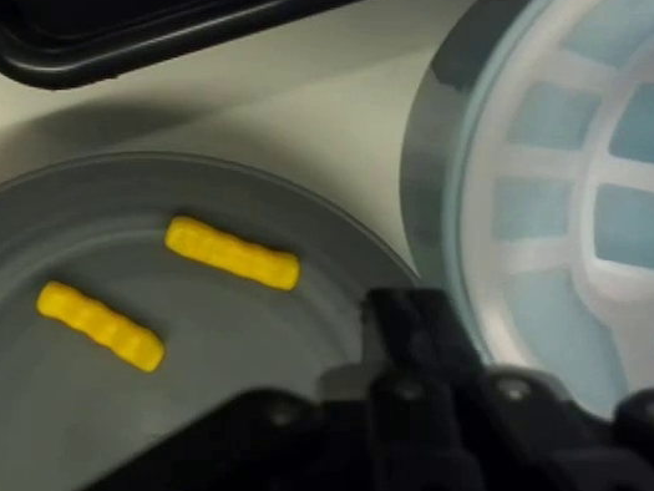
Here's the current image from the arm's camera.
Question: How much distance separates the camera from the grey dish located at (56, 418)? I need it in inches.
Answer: 14.6 inches.

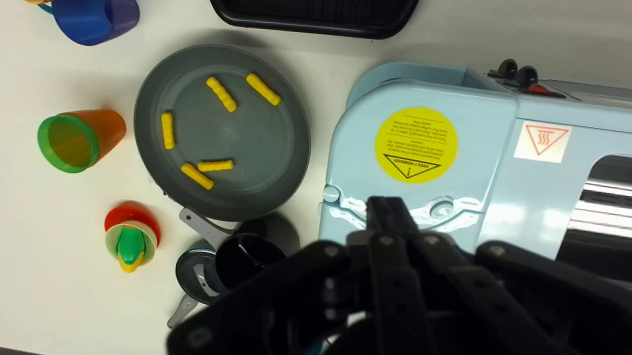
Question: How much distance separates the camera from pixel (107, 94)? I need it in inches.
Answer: 22.8 inches.

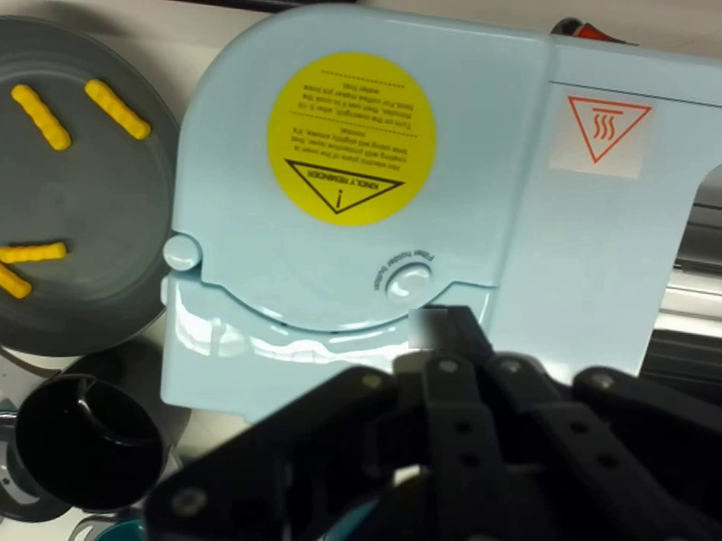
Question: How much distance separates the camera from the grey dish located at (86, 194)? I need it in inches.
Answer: 17.0 inches.

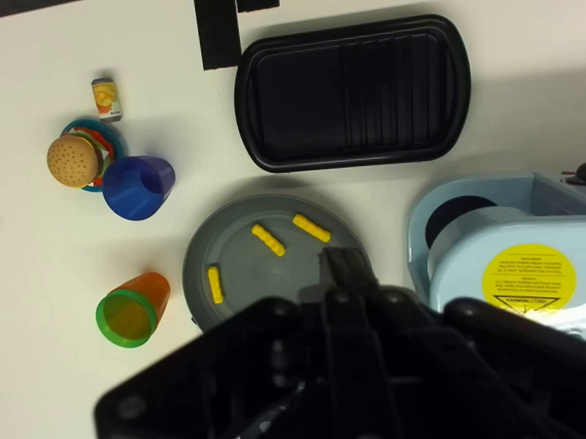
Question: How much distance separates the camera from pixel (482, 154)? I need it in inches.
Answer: 21.2 inches.

